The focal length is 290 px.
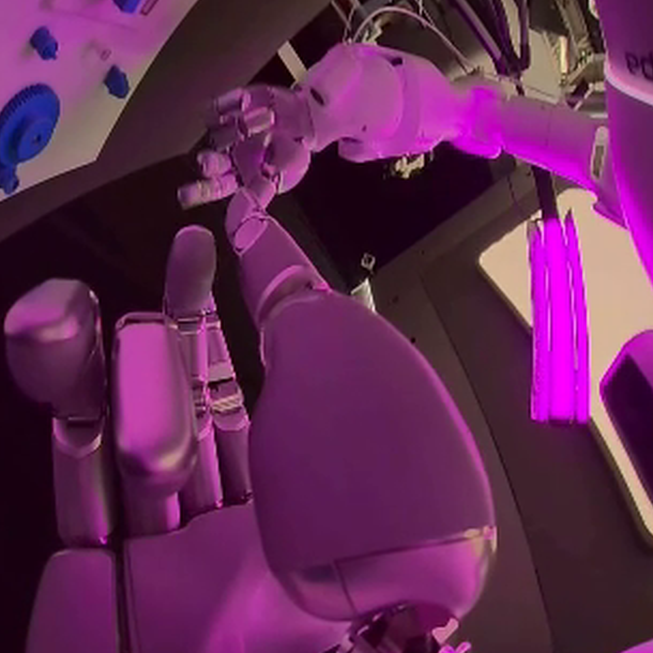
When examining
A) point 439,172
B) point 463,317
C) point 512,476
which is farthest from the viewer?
point 439,172

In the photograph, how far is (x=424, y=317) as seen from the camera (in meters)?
2.276

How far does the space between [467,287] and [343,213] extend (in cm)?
140.1

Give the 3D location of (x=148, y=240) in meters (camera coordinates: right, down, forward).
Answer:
(-0.583, -0.236, 0.824)

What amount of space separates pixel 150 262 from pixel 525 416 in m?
1.787

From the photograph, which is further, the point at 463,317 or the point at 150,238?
the point at 463,317

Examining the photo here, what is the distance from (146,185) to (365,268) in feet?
8.538

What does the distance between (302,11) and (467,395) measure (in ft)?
5.595

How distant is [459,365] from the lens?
181.2cm

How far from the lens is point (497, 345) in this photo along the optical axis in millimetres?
1679

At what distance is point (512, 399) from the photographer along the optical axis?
143.5 cm

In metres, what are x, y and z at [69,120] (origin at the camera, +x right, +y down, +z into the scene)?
(-0.230, -0.160, 0.172)

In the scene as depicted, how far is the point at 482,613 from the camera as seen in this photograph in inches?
38.54

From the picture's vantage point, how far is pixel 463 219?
263.4 cm

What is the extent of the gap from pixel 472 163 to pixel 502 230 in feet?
2.189

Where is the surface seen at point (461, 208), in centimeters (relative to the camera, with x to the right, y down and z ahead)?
(139.9, -94.5, 275.0)

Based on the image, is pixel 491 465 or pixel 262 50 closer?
pixel 262 50

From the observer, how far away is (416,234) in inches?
116.70

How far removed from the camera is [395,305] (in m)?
2.636

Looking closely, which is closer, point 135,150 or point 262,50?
point 135,150

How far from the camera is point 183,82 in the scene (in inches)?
12.76

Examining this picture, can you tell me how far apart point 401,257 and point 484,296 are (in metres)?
1.172

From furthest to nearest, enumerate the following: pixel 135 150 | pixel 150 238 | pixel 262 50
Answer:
pixel 150 238 → pixel 262 50 → pixel 135 150
